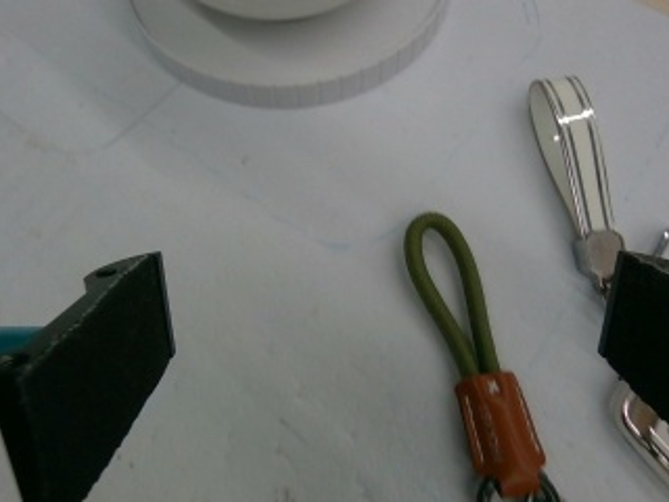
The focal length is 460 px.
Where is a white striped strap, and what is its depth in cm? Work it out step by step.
Pixel: (571, 147)
Edge pixels: (554, 78), (603, 294)
Apparent span = sqrt((603 - 554)^2 + (294 - 78)^2) = 221 px
Physical span ≈ 9.3 cm
Distance = focal length * physical span / apparent span = 460 * 9.3 / 221 = 19.4 cm
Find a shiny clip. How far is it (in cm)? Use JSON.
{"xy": [661, 444], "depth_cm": 16.2}
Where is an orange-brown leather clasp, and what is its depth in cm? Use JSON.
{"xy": [498, 429], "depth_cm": 15.3}
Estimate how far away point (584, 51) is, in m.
0.221
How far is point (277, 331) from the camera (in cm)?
17.9
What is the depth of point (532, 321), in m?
0.178
